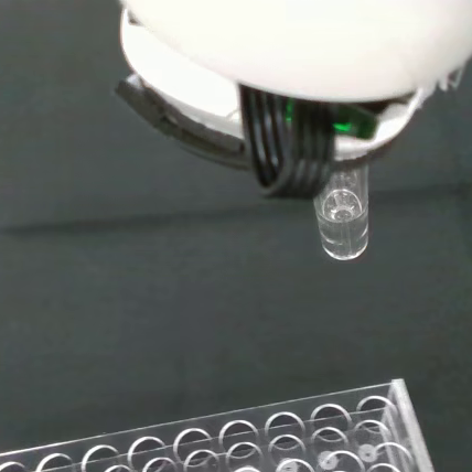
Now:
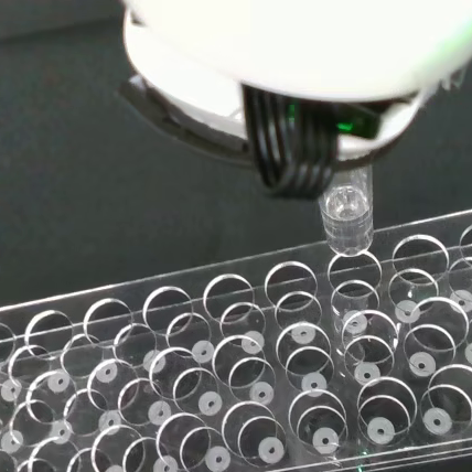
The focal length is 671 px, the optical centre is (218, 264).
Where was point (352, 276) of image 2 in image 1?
[285, 431]
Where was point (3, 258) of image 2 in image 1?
[12, 408]
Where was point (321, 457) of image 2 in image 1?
out of view
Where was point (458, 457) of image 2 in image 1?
out of view
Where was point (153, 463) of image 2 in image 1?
out of view
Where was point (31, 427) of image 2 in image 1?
out of view
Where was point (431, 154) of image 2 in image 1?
[344, 339]
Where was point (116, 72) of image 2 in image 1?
[110, 262]
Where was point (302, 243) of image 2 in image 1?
[249, 406]
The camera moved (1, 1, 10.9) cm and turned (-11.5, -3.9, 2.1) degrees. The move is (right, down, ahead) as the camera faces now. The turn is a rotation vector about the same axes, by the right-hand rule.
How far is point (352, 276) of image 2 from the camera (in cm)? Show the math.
Same point in image 1: (285, 431)
Lens distortion: small
With the camera's turn undone = (285, 431) rotated by (11.5, 3.9, -2.1) degrees = (333, 291)
Shift in x = 333 - 352 = -19 px
Pixels from centre = 333 - 218 = 115 px
Depth = (focal length * move right - pixels from centre * move ahead) / shift = (671 * 1 - 115 * 10.9) / (-19) = (671 - 1253.5) / (-19) = -582.5 / (-19) = 30.7 cm
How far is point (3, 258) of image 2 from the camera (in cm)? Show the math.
Same point in image 1: (12, 408)
Lens distortion: small
With the camera's turn undone = (12, 408) rotated by (11.5, 3.9, -2.1) degrees = (68, 276)
Shift in x = 68 - 3 = 65 px
Pixels from centre = 68 - 218 = -150 px
Depth = (focal length * move right - pixels from centre * move ahead) / shift = (671 * 1 - (-150) * 10.9) / 65 = (671 - (-1635)) / 65 = 2306 / 65 = 35.5 cm
